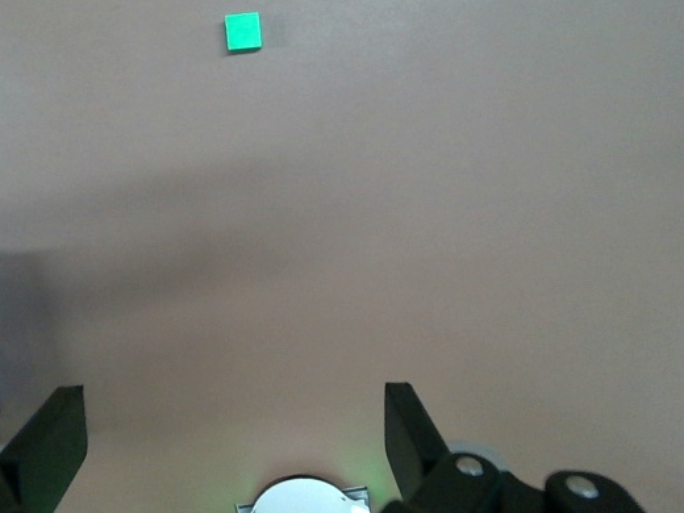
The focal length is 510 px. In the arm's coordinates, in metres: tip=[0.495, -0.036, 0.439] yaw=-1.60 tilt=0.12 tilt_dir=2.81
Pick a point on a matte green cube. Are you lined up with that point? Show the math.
Matte green cube: at (244, 34)
Going straight down, the gripper lands at: (269, 172)
Error right in the picture ~ -0.025 m
Error up in the picture ~ 0.151 m
Picture right, in the arm's axes = (cos(yaw), sin(yaw)) = (cos(-1.60), sin(-1.60)) = (-0.029, -1.000)
Picture up, in the arm's axes = (-sin(yaw), cos(yaw)) = (1.000, -0.029)
Move = error right * picture right + error up * picture up = -0.025 * (-0.029, -1.000) + 0.151 * (1.000, -0.029) = (0.152, 0.021) m
Target = tip + move = (0.495, -0.036) + (0.152, 0.021) = (0.647, -0.015) m
Distance to move = sqrt(0.152**2 + 0.021**2) = 0.153 m
Lined up (within 0.02 m)? 0.153 >= 0.02, so no
